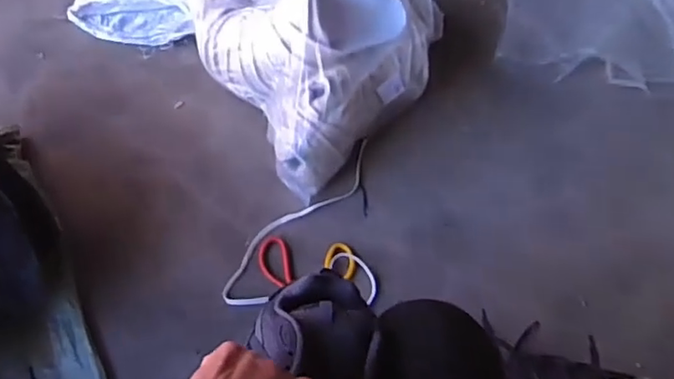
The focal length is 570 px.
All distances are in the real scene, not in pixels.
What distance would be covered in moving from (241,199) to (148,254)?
0.684ft

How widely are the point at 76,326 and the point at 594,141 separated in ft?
3.47

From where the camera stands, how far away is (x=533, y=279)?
3.503 feet

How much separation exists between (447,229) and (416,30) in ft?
1.27

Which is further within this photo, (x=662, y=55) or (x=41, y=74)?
(x=662, y=55)

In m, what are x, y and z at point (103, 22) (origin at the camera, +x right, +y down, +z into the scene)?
(-0.539, -0.386, 1.284)

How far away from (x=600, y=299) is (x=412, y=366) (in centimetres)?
68.8

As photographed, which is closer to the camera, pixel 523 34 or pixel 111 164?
pixel 111 164

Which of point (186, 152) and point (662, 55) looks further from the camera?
point (662, 55)

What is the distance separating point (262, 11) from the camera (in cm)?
107.6

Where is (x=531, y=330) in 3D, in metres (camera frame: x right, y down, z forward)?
(0.330, 0.245, 1.039)

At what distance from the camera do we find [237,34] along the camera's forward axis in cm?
110.2

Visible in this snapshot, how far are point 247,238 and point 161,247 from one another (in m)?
0.16

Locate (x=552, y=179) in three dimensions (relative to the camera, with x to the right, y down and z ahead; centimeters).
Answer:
(38.4, -1.5, 111.8)

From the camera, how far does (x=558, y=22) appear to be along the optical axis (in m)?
1.45

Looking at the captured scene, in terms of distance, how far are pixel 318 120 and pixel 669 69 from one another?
3.127 feet

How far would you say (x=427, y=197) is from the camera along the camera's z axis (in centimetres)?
114.0

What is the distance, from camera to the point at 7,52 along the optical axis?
3.886ft

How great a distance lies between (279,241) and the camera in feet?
3.36

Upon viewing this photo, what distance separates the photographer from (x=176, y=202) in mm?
1050

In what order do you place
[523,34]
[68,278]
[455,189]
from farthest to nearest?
[523,34]
[455,189]
[68,278]

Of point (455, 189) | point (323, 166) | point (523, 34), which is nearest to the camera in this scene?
point (323, 166)

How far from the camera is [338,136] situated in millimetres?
1055
